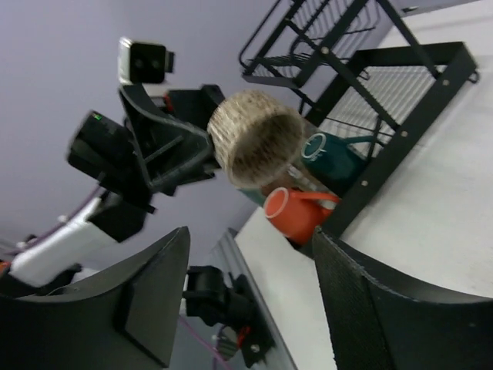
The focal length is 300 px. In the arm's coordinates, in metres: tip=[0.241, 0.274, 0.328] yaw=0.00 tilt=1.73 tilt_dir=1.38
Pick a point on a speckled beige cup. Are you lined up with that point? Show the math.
Speckled beige cup: pixel (252, 126)
Spot straight below the gripper: below the image
Offset right in the image ≈ 0.017 m
Offset up in the image ≈ 0.072 m
Image right, in the arm's axes = (cos(yaw), sin(yaw)) = (cos(0.00), sin(0.00)) = (1.000, 0.000)
Image up, in the arm's axes = (-sin(yaw), cos(yaw)) = (0.000, 1.000)
Move = offset right · image right + offset up · image up = 0.017 · (1.000, 0.000) + 0.072 · (0.000, 1.000) = (0.017, 0.072) m
Goal = tip + move = (0.241, 0.274) + (0.017, 0.072) = (0.258, 0.346) m
Length of the move = √(0.017² + 0.072²) = 0.074 m
Lined up (within 0.02 m)? 0.074 ≥ 0.02, so no
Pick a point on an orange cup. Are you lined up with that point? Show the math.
Orange cup: pixel (291, 210)
Spot straight below the gripper: below the image
Offset right in the image ≈ -0.115 m
Offset up in the image ≈ 0.258 m
Image right, in the arm's axes = (cos(yaw), sin(yaw)) = (cos(0.00), sin(0.00)) = (1.000, 0.000)
Image up, in the arm's axes = (-sin(yaw), cos(yaw)) = (0.000, 1.000)
Move = offset right · image right + offset up · image up = -0.115 · (1.000, 0.000) + 0.258 · (0.000, 1.000) = (-0.115, 0.258) m
Goal = tip + move = (0.241, 0.274) + (-0.115, 0.258) = (0.126, 0.532) m
Length of the move = √((-0.115)² + 0.258²) = 0.282 m
Lined up (within 0.02 m)? 0.282 ≥ 0.02, so no
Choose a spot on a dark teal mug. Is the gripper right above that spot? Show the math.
Dark teal mug: pixel (329, 157)
Spot straight below the gripper: below the image
Offset right in the image ≈ -0.021 m
Offset up in the image ≈ 0.287 m
Image right, in the arm's axes = (cos(yaw), sin(yaw)) = (cos(0.00), sin(0.00)) = (1.000, 0.000)
Image up, in the arm's axes = (-sin(yaw), cos(yaw)) = (0.000, 1.000)
Move = offset right · image right + offset up · image up = -0.021 · (1.000, 0.000) + 0.287 · (0.000, 1.000) = (-0.021, 0.287) m
Goal = tip + move = (0.241, 0.274) + (-0.021, 0.287) = (0.220, 0.561) m
Length of the move = √((-0.021)² + 0.287²) = 0.288 m
Lined up (within 0.02 m)? 0.288 ≥ 0.02, so no
